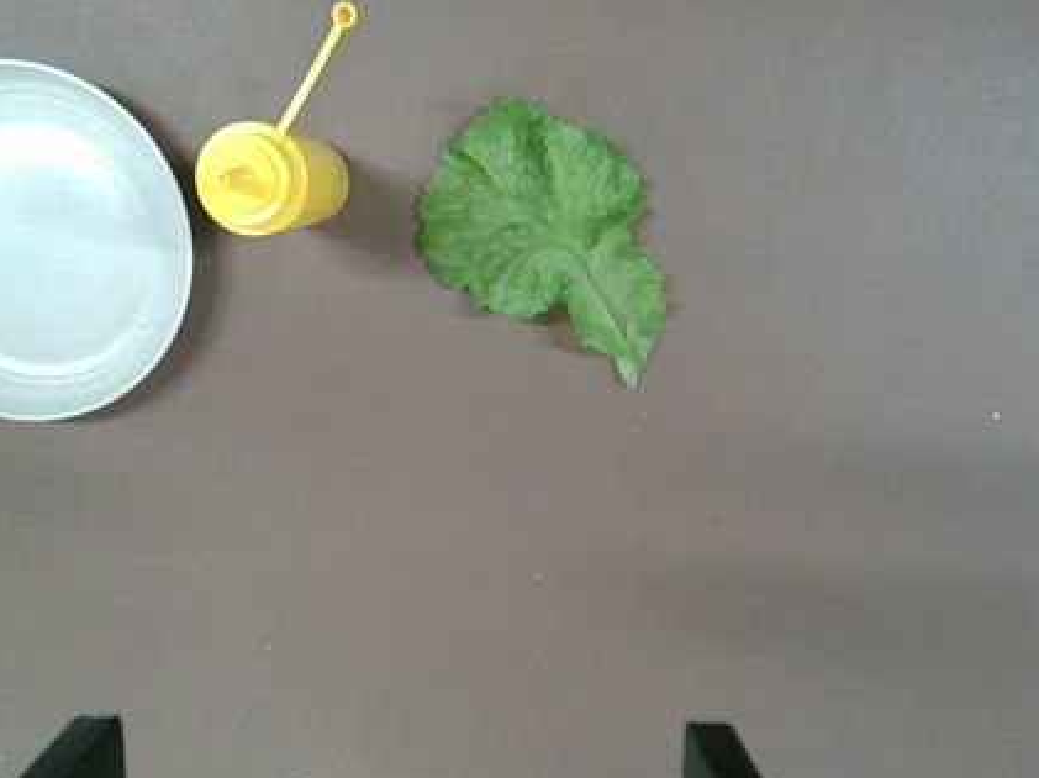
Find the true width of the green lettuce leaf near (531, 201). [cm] 14.1 cm
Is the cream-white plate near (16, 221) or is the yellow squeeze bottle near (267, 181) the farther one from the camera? The cream-white plate
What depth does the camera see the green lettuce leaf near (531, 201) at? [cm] 52.0 cm
